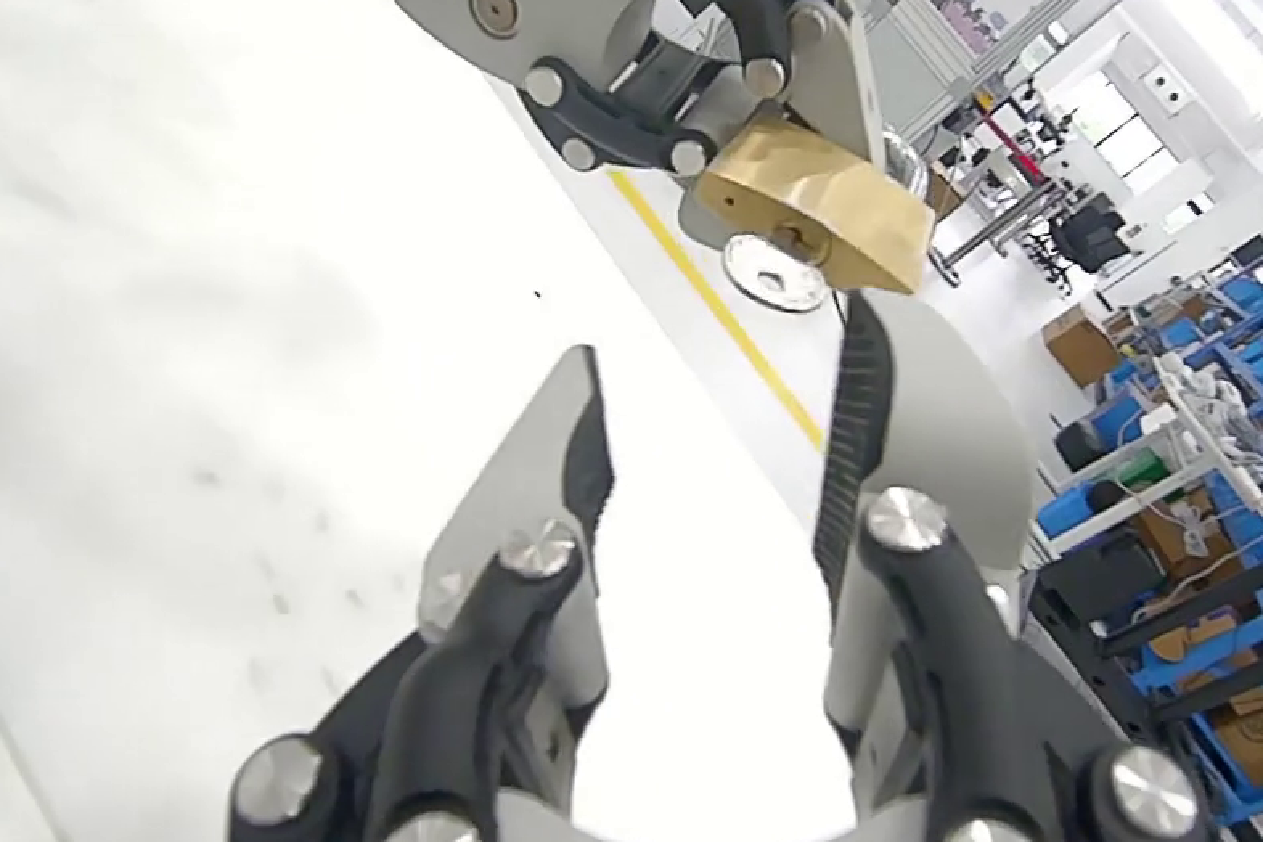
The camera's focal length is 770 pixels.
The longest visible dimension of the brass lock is 4.7 centimeters.
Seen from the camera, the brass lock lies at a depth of 15.2 centimeters.
